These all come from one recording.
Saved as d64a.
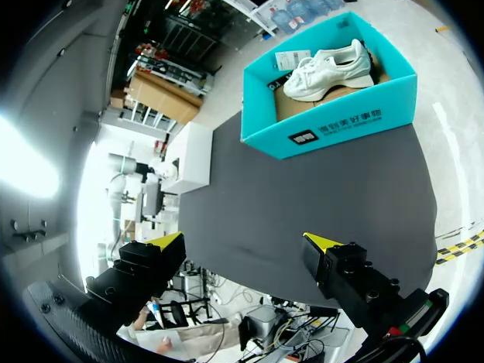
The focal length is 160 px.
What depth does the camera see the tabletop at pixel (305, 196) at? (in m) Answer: 0.40
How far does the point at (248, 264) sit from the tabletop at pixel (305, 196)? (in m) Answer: 0.29
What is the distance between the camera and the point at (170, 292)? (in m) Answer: 1.99
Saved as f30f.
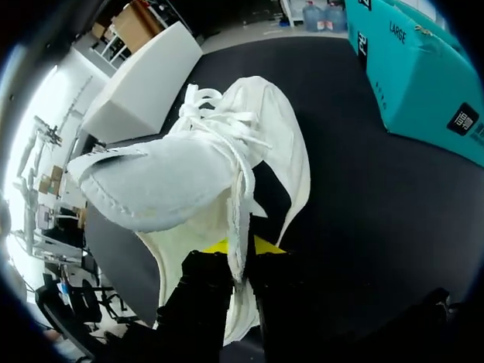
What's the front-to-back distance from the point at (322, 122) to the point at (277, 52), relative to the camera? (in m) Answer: 0.08
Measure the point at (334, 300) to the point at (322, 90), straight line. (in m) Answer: 0.28
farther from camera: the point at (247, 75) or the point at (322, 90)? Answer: point at (247, 75)
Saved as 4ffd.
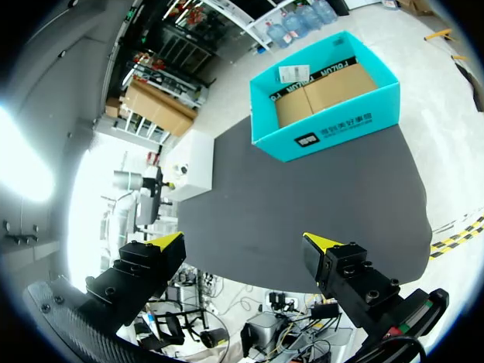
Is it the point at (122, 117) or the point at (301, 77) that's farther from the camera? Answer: point at (122, 117)
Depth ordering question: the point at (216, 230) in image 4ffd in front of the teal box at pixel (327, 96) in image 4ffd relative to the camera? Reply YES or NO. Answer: NO
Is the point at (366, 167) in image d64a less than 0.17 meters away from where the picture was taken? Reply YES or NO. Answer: NO
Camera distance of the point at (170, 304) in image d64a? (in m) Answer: 1.49
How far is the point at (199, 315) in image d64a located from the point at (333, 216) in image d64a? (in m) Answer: 2.70
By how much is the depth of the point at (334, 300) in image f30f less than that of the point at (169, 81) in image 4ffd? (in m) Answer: 2.65
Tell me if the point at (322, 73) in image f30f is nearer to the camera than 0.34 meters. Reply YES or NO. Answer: YES
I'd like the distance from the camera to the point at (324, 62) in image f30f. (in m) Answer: 0.22
